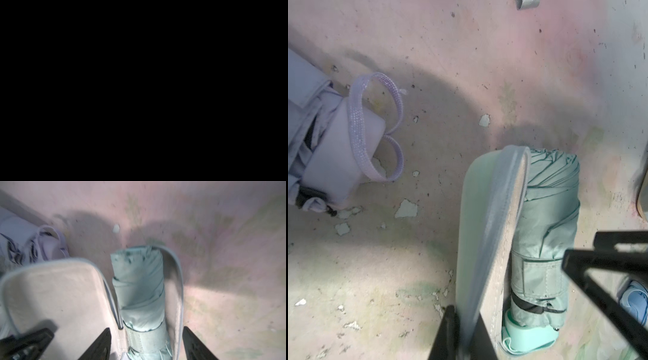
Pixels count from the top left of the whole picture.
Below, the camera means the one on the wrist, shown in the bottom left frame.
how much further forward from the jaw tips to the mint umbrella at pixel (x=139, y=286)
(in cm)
1.9 cm

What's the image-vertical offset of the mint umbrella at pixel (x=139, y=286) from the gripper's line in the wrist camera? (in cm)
3.5 cm up

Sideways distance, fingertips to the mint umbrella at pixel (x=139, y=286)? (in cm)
0.6 cm left

